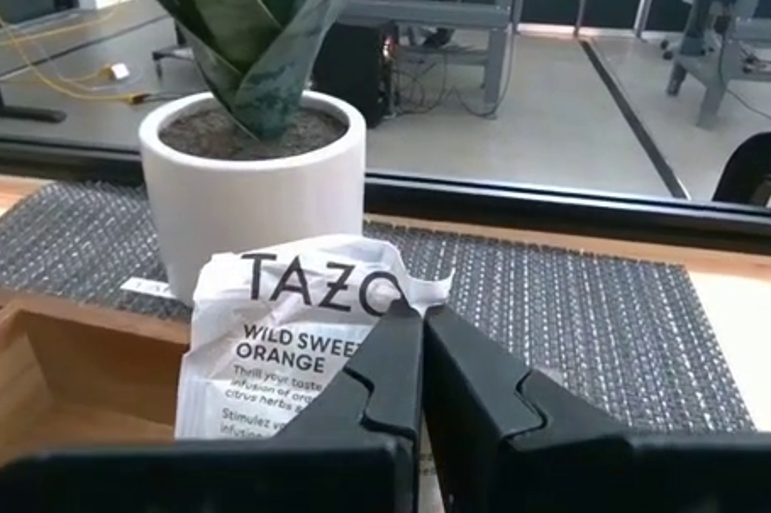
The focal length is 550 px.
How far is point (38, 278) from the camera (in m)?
0.260
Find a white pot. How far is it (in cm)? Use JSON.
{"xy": [234, 207], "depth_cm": 20.9}
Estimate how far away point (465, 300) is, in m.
0.259
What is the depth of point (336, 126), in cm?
24.9
